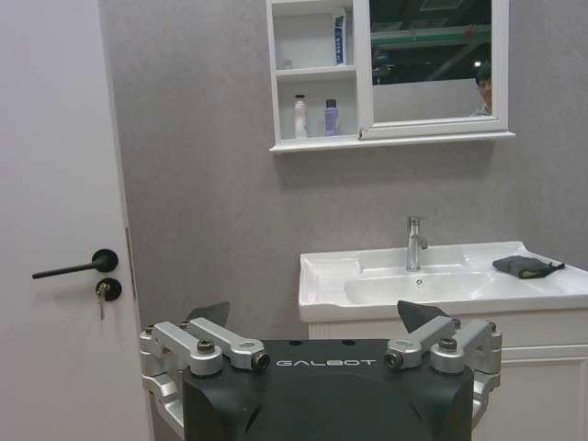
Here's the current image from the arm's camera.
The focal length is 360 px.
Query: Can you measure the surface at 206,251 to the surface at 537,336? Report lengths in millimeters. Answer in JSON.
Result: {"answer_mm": 179}
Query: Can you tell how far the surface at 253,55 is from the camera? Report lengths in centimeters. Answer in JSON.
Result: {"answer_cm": 20.2}
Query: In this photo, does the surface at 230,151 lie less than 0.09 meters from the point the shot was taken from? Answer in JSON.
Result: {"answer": false}
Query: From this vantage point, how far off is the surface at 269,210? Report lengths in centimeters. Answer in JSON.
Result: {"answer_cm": 21.1}
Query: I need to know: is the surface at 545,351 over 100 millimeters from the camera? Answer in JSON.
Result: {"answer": true}
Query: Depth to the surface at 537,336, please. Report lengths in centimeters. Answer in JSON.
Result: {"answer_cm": 17.3}
